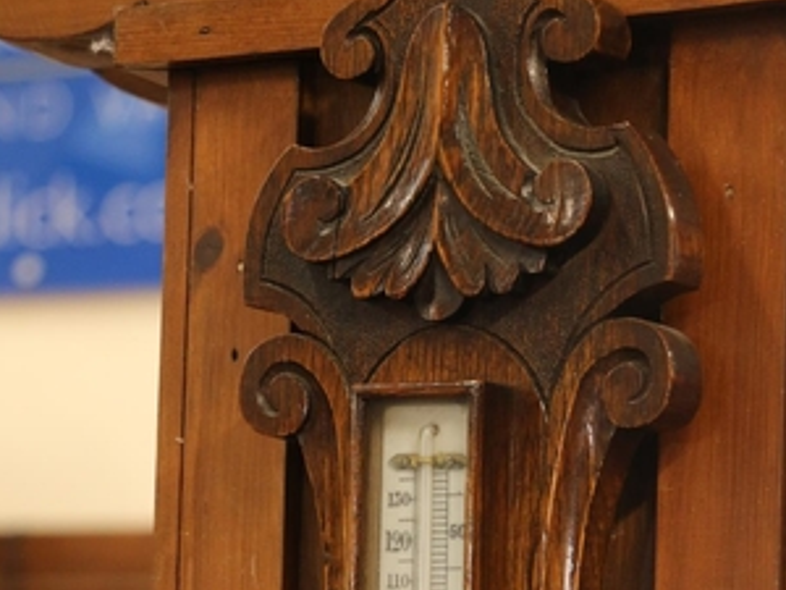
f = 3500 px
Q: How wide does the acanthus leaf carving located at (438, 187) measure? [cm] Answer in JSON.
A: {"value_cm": 8.3}
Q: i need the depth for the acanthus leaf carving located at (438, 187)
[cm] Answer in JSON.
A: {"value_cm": 110.0}
